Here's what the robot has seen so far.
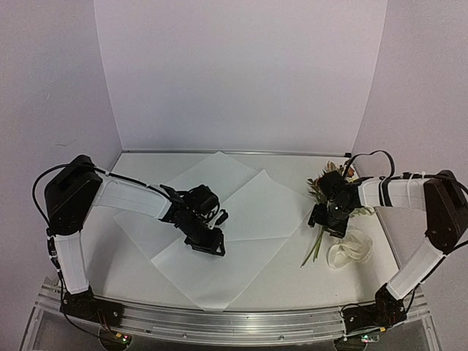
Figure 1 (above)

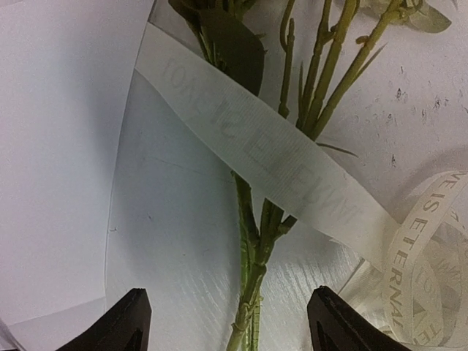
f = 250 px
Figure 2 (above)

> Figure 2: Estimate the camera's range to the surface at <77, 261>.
0.14 m
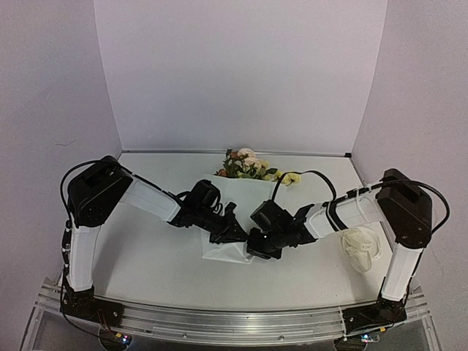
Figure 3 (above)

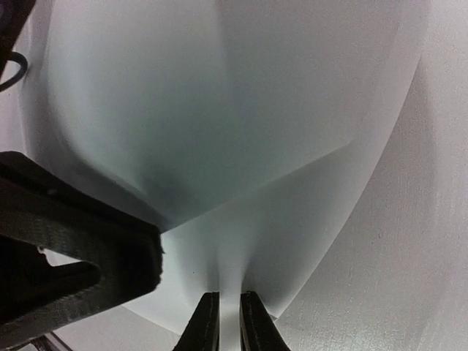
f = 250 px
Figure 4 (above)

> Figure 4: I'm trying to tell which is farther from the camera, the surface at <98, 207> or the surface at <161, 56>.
The surface at <161, 56>
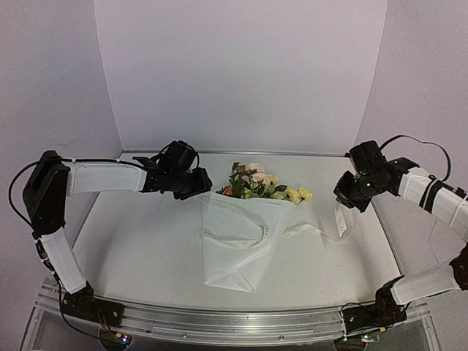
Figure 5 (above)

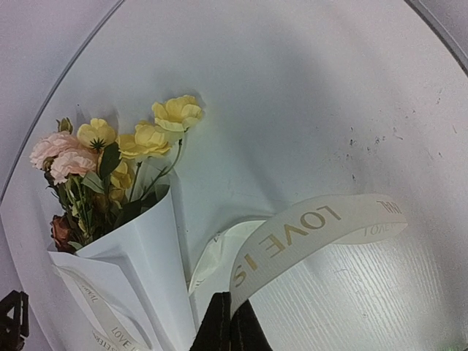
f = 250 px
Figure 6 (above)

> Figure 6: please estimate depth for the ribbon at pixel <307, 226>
0.09 m
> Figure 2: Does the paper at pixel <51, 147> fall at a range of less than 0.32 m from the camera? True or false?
True
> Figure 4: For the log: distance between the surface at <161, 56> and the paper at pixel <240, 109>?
0.04 m
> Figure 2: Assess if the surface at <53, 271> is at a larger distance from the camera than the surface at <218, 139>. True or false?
True
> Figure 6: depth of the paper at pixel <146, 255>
0.24 m
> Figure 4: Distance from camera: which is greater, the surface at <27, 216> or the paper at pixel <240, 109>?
The paper at pixel <240, 109>
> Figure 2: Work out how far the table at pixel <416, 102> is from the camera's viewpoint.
0.10 m
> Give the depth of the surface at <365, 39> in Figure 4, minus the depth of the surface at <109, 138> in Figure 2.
-0.06 m
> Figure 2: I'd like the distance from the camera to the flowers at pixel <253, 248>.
0.09 m
